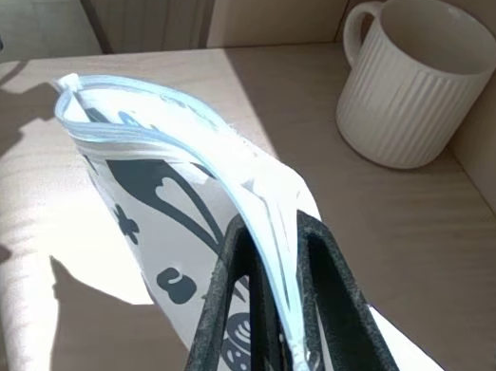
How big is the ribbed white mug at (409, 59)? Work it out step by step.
Actual span ≈ 12.2 cm
Opposite edges: (353, 147), (446, 4)
Span in the image = √((446 − 353)² + (147 − 4)²) = 171 px
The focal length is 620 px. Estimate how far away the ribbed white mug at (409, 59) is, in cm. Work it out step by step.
Depth = focal length × actual span / span in the image = 620 × 12.2 / 171 = 44.2 cm
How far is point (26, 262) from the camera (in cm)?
37.2
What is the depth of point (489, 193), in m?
0.465
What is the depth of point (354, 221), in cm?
43.4
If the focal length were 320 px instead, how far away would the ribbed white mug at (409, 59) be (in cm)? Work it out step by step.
Depth = focal length × actual span / span in the image = 320 × 12.2 / 171 = 22.8 cm
